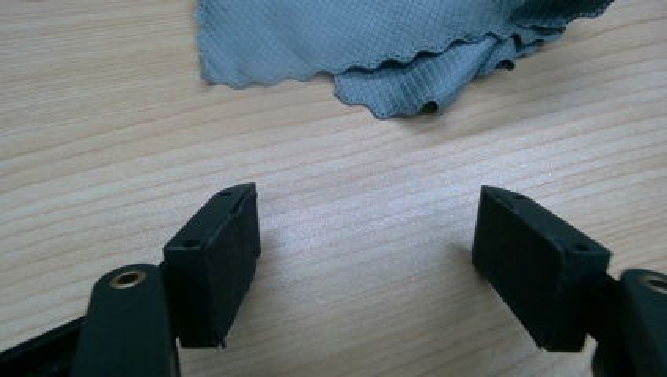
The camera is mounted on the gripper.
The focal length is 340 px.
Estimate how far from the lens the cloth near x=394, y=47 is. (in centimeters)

14.2 centimeters

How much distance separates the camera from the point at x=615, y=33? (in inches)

6.3 inches

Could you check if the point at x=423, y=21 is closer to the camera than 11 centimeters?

no

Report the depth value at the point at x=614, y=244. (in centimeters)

10.7 centimeters

